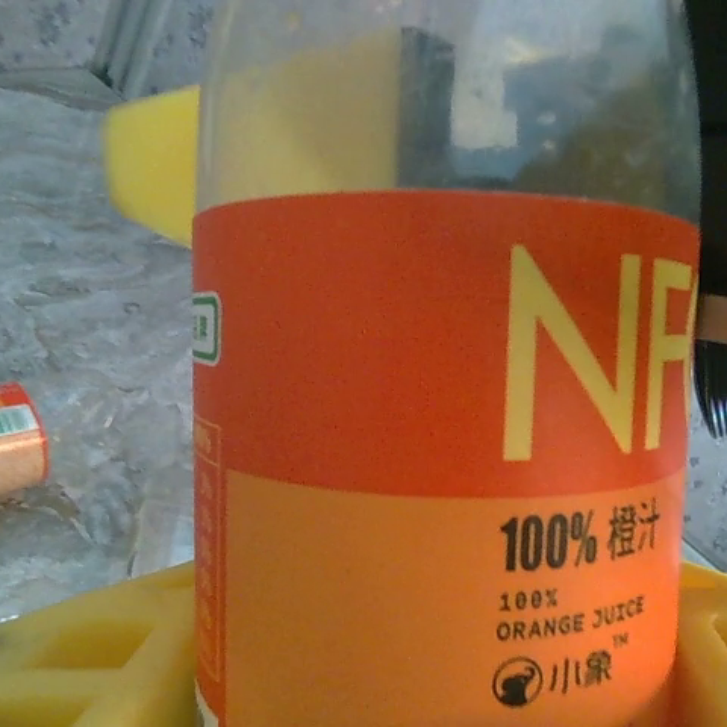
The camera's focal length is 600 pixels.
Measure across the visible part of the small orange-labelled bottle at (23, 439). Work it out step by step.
True size ≈ 5.6 cm
Edges: (14, 382), (31, 486)
Size in pixels = √((31 - 14)² + (486 - 382)²) = 105 px
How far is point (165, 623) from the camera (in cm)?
6.8
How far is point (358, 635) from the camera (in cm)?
5.0
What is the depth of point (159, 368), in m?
0.442
